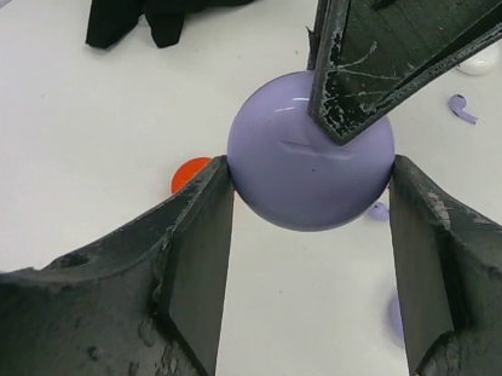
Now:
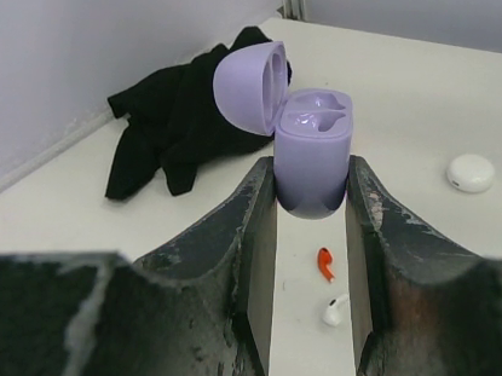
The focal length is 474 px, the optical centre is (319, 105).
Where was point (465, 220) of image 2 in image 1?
[460, 104]
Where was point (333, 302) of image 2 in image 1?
hidden
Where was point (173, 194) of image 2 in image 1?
[159, 45]
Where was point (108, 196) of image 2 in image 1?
[89, 43]
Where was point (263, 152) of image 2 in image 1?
[255, 6]
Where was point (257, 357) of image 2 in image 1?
on the gripper
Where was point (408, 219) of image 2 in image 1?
on the gripper
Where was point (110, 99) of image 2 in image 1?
out of view
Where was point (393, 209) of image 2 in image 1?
on the gripper
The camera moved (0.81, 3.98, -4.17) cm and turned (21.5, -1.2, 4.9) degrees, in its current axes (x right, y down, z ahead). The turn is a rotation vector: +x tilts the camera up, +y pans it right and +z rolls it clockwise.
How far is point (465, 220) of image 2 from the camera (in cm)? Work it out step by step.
In image 1: (460, 104)
Lens distortion: small
Corrected for the turn = (460, 104) rotated by (-21.5, 1.2, -4.9) degrees = (488, 277)
Disparity in y = 277 - 220 = 57 px
Pixels from centre = 277 - 105 = 172 px
Depth = (focal length × move down - pixels from centre × move ahead) / disparity = (474 × 3.98 - 172 × (-4.17)) / 57 = (1886.52 - (-717.24)) / 57 = 2603.76 / 57 = 45.7 cm
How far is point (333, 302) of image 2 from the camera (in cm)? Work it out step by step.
In image 1: hidden, so can't triangulate
Depth by eye ≈ 39.0 cm
